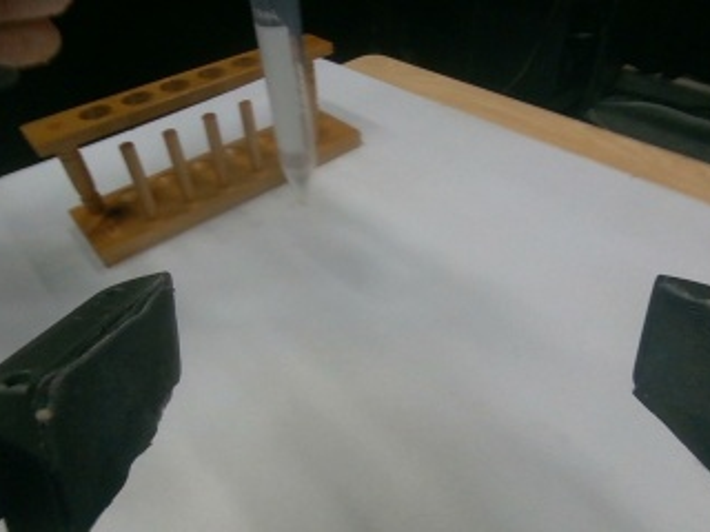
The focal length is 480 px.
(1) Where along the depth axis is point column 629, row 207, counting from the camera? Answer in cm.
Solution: 36.3 cm.
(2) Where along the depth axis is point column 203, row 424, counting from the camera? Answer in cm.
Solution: 24.9 cm.
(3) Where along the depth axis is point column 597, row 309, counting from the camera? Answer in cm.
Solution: 29.3 cm.
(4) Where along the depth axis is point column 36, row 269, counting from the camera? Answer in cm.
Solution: 34.1 cm.
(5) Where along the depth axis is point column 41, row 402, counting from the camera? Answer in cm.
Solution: 5.5 cm.
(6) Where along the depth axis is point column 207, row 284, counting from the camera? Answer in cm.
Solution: 32.4 cm.
